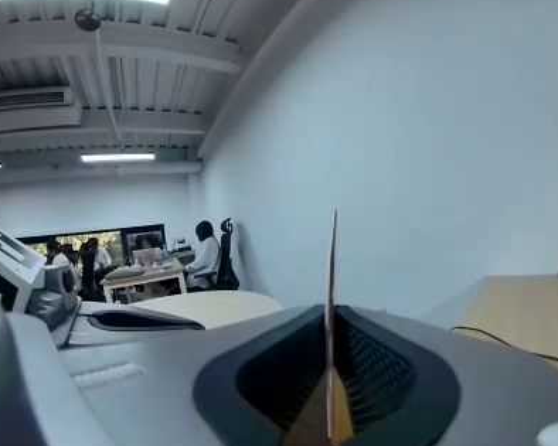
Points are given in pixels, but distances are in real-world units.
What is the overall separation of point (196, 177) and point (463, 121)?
14.827ft

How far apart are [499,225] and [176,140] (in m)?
4.747

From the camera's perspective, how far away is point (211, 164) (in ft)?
11.201

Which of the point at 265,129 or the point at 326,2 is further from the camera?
the point at 265,129

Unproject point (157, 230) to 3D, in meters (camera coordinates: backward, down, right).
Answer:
(-4.234, 0.169, -2.419)

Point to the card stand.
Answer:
[332, 296]

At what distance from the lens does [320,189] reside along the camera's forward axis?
4.207 feet

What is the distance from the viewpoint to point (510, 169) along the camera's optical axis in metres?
0.422

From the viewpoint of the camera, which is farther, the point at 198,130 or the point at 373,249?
the point at 198,130

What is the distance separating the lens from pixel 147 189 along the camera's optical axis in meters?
4.149

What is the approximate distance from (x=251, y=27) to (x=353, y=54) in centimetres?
135.3

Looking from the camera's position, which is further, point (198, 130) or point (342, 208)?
point (198, 130)

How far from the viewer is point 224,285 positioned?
2.447 m

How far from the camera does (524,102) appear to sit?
0.326 metres

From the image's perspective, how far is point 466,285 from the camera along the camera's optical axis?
61.4 cm

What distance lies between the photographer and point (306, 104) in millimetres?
1280

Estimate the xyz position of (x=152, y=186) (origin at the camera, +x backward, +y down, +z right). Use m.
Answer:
(-4.185, -0.679, -2.569)

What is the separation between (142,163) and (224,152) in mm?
2174
